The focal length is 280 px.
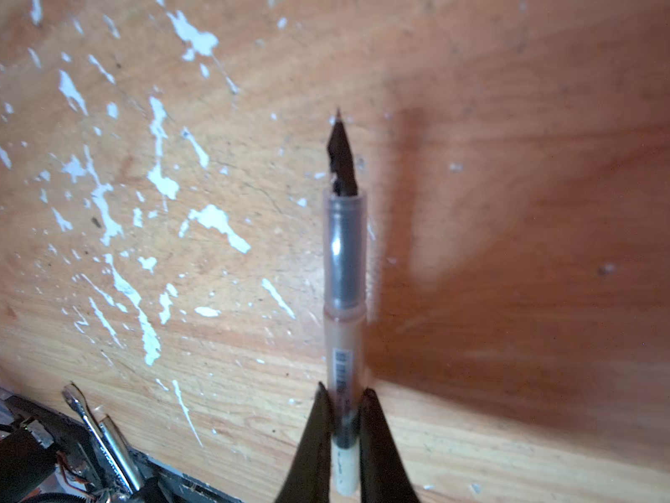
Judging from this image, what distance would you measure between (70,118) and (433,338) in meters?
0.18

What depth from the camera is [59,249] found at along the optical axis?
0.19 metres

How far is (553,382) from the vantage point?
3.09 inches

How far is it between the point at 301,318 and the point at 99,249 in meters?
0.13

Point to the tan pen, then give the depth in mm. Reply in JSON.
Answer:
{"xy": [344, 305], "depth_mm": 72}

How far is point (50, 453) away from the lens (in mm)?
333

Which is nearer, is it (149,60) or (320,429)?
(320,429)

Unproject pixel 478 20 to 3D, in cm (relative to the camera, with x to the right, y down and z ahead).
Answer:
(3.2, -4.8, 5.9)

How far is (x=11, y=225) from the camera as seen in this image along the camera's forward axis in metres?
0.21

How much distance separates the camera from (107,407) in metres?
0.25

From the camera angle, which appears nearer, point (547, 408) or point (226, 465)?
point (547, 408)

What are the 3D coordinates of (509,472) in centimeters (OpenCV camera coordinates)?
(6.0, 7.0, 9.5)

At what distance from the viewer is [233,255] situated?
0.12 meters

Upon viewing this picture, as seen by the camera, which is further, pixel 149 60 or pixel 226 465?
pixel 226 465

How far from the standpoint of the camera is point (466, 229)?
0.245 feet

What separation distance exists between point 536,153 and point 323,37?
0.199 ft

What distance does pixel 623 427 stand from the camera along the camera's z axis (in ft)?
0.24
